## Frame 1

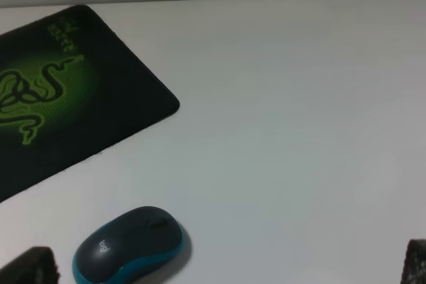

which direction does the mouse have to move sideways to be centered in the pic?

Right.

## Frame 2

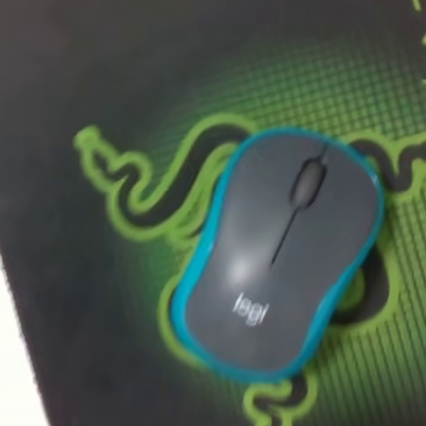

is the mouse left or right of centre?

Right.

